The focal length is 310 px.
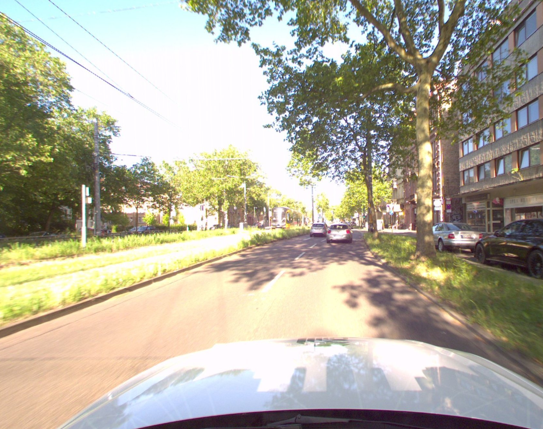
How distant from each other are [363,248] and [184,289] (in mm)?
11987

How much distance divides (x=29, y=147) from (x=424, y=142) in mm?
23954

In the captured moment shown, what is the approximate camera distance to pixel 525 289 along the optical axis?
518 cm

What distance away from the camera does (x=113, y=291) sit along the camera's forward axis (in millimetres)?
7110

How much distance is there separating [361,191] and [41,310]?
2066 inches

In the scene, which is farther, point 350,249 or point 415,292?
point 350,249

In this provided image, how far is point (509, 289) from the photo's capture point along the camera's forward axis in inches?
190

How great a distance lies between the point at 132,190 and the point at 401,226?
40.6m

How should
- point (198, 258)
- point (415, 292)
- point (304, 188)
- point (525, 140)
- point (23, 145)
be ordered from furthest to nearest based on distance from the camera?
point (304, 188)
point (23, 145)
point (525, 140)
point (198, 258)
point (415, 292)

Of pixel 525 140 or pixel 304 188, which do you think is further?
pixel 304 188

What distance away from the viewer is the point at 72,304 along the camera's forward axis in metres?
6.15

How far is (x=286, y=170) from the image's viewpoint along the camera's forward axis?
41.1m

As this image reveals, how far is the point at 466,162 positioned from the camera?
27171 millimetres

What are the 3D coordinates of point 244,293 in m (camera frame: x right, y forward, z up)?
(-0.52, 6.87, -1.68)

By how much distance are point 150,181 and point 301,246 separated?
29069 millimetres

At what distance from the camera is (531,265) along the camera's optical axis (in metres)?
6.65

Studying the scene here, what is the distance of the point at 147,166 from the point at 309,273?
39.0 metres

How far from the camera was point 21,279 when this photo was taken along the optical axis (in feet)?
29.6

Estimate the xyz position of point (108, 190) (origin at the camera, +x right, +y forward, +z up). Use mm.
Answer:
(-17680, 38315, 2594)

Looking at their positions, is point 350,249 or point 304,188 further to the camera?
point 304,188

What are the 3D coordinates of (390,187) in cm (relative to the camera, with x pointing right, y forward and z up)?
(2503, 6216, 541)

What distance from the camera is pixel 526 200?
18564 millimetres

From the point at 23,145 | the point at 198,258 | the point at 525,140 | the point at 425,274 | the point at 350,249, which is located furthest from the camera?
the point at 23,145
